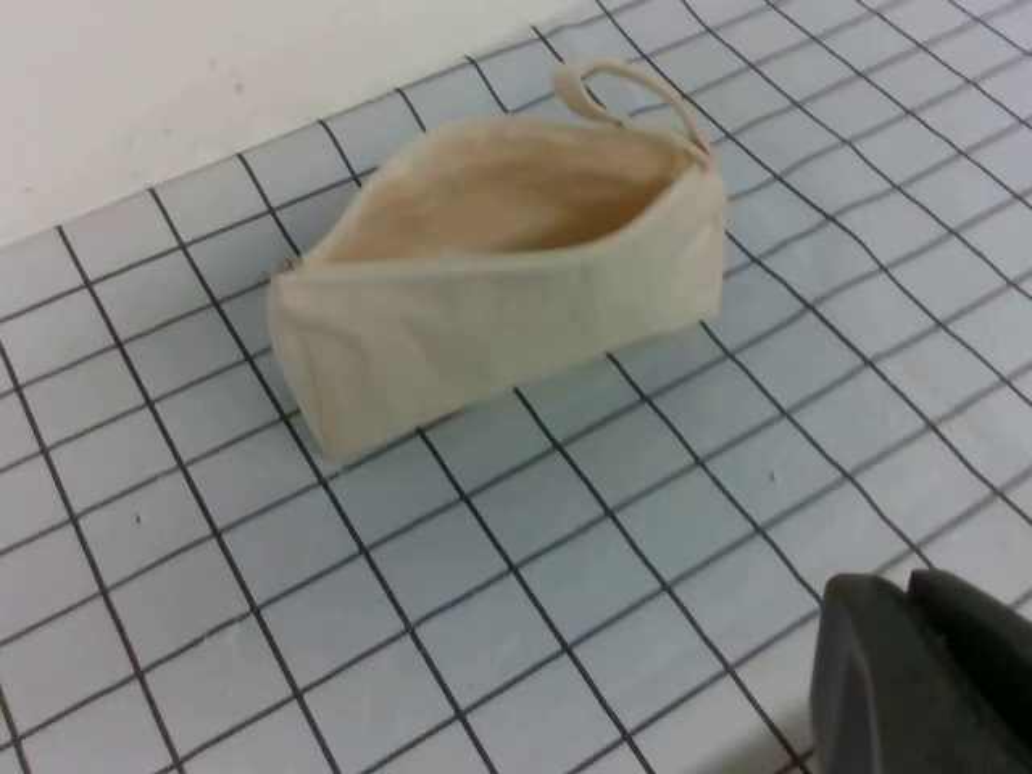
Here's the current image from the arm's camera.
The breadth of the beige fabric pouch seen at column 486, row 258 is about 11.3 centimeters.
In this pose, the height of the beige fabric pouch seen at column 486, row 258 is 10.2 centimeters.
